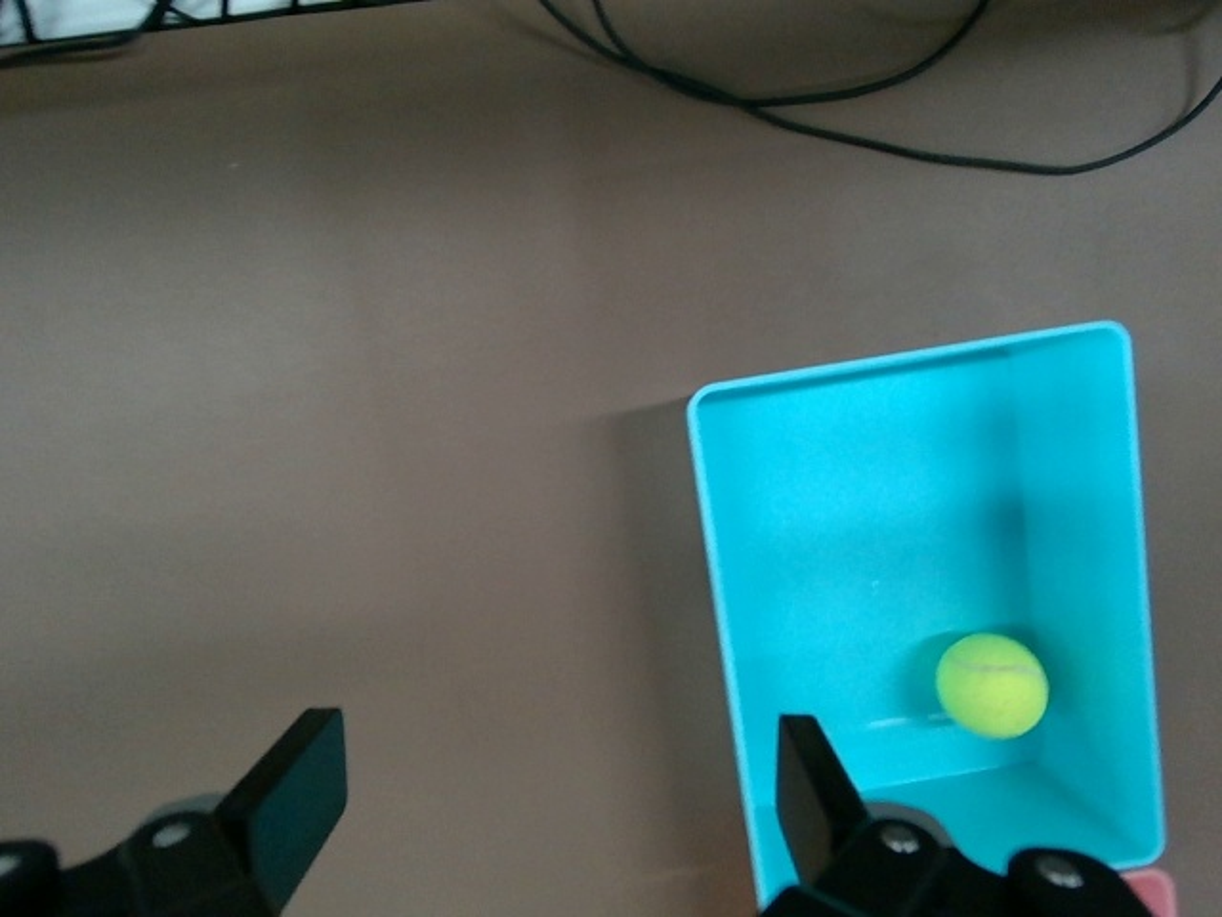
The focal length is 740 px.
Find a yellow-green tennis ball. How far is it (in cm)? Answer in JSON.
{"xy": [991, 686], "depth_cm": 46.1}
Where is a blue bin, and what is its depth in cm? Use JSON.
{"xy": [867, 509], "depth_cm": 49.9}
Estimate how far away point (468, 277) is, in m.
0.470
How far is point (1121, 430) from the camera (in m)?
0.398
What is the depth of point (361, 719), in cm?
50.7
